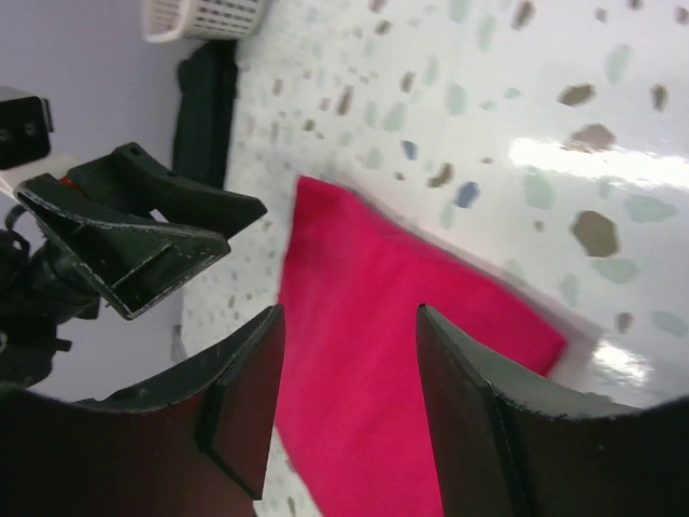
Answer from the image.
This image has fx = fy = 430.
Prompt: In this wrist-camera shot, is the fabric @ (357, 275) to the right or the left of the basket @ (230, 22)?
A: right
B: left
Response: A

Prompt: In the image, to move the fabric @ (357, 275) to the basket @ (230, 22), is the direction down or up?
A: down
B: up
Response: B

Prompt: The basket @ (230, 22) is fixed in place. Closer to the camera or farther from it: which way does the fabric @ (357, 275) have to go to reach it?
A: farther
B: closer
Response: A

